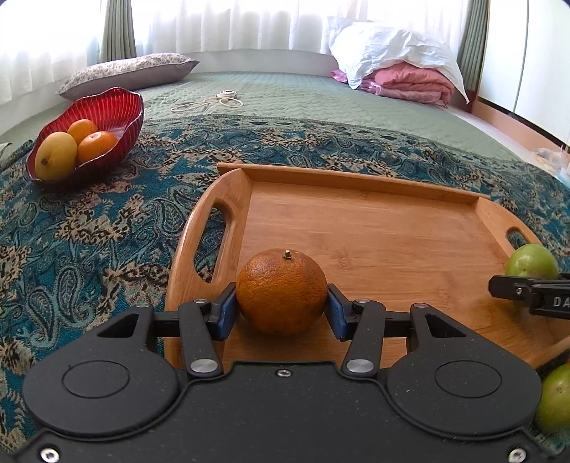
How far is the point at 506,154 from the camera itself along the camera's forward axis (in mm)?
644

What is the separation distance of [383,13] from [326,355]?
1.77m

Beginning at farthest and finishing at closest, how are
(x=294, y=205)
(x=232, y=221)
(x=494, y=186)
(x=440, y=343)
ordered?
(x=494, y=186)
(x=294, y=205)
(x=232, y=221)
(x=440, y=343)

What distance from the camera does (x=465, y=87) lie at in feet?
4.12

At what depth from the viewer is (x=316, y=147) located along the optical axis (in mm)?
415

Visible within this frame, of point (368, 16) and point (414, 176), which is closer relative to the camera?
point (414, 176)

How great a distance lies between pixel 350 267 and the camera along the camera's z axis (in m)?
0.21

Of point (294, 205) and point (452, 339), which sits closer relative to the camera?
point (452, 339)

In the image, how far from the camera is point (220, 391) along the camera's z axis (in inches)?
2.02

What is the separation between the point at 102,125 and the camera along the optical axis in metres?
0.37

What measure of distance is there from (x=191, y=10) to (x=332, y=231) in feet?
5.39

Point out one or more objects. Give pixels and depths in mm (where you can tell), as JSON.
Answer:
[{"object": "red bowl", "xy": [117, 103], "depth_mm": 366}, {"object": "mango", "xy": [56, 155]}, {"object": "orange", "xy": [281, 290], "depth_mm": 121}, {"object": "pillow", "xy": [132, 71], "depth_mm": 896}, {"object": "white cable", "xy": [213, 101]}, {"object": "wooden tray", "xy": [374, 220], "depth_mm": 260}]

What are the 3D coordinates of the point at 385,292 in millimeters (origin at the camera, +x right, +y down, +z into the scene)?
(78, 52, 188)

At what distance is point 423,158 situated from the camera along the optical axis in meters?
0.45

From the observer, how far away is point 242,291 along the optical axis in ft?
0.42

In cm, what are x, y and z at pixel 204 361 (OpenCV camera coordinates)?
(-2.1, 3.7, 6.2)

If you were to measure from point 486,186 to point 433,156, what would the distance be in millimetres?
123

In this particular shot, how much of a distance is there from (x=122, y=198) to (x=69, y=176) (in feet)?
0.31
